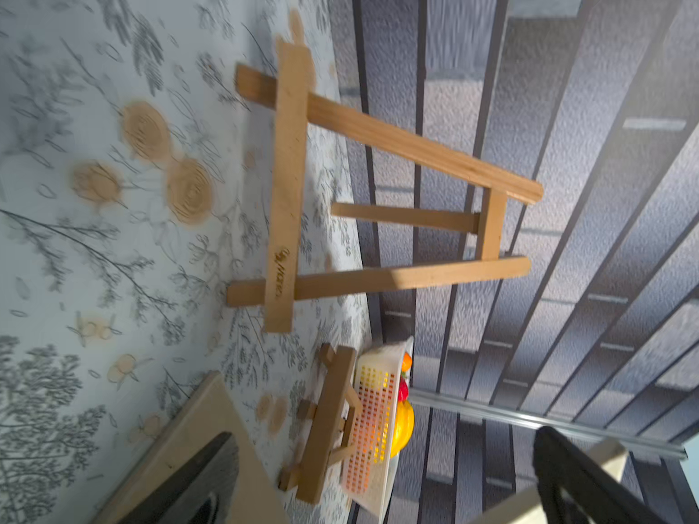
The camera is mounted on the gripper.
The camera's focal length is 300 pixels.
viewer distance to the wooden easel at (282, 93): 20.4 cm
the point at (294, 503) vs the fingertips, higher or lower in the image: lower
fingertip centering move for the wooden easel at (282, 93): 6.6 cm to the left, then 9.4 cm up
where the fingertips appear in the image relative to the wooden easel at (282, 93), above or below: below
